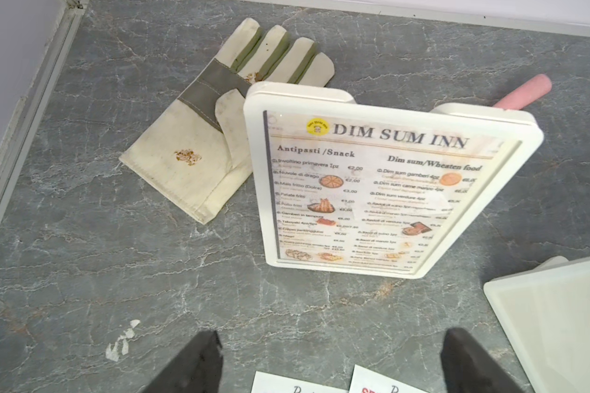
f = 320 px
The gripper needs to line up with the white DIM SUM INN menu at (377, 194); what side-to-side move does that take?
0.038 metres to the right

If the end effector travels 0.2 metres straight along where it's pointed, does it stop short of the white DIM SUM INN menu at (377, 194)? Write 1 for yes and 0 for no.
0

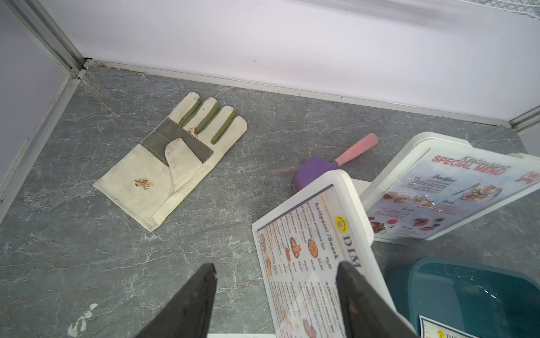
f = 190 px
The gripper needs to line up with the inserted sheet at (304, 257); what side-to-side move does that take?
0.036 metres to the right

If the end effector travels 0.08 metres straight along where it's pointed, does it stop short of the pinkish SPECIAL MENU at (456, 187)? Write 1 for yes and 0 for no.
1

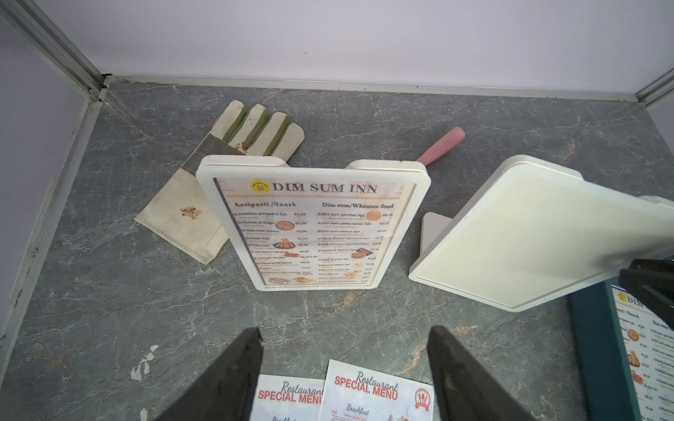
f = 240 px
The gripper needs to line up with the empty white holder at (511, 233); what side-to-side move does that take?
0.166 metres to the right

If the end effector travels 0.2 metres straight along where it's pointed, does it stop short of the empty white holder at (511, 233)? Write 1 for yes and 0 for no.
0

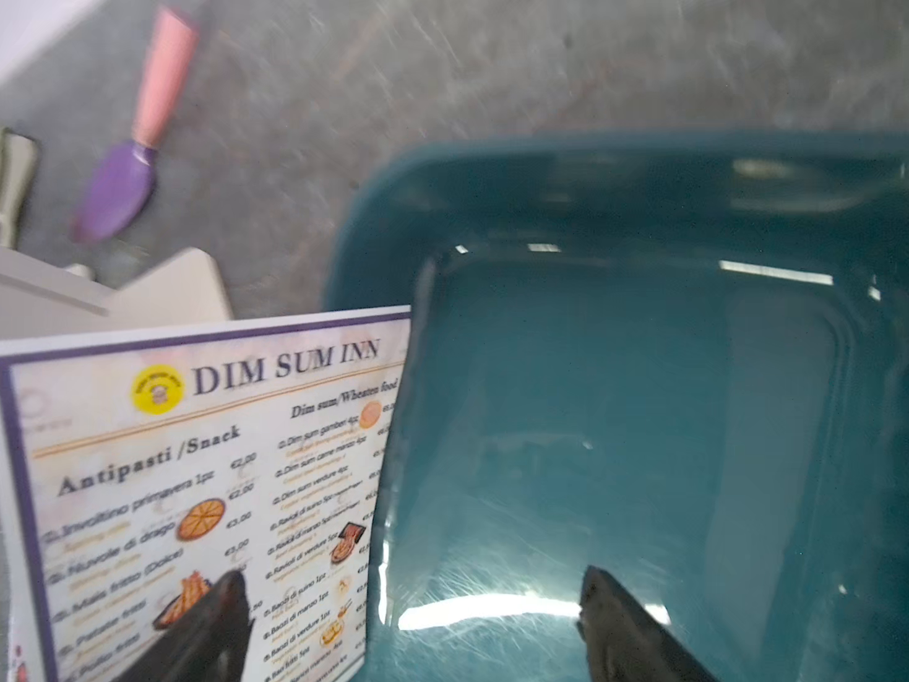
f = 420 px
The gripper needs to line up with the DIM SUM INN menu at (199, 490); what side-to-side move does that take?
0.070 metres to the left

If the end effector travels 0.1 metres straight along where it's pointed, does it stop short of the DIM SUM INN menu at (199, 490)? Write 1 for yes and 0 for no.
0

